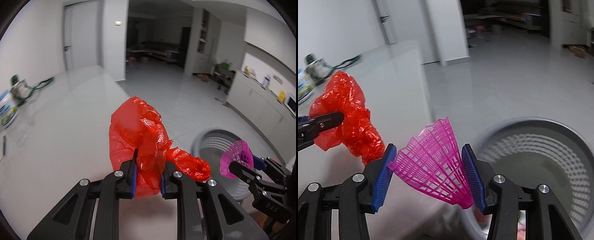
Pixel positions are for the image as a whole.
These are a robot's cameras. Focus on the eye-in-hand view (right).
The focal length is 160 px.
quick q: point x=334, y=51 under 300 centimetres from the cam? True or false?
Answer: True.
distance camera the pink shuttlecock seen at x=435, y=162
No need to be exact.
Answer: Approx. 11 centimetres.
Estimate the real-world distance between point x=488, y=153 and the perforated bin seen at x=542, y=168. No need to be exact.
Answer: Approx. 16 centimetres.
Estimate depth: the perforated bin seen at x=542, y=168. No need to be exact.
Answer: Approx. 32 centimetres.
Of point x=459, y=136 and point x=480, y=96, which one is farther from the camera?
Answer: Point x=480, y=96.
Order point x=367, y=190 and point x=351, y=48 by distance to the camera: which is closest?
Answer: Point x=367, y=190.
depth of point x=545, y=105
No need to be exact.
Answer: Approx. 133 centimetres.
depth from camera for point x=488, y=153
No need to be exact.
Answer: Approx. 29 centimetres.
